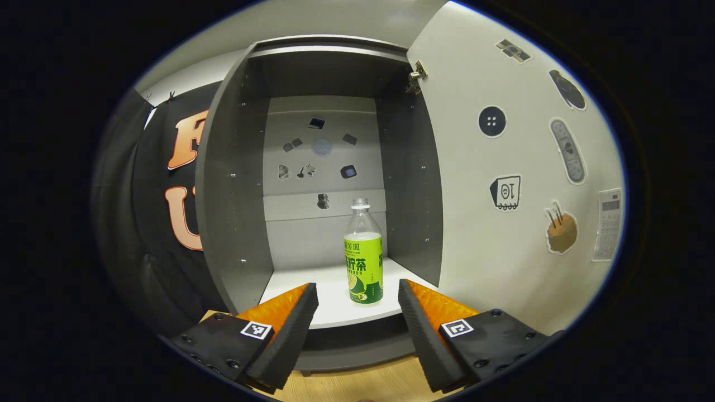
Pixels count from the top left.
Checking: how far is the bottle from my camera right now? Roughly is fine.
0.26 m
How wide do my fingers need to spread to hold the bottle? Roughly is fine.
0.06 m
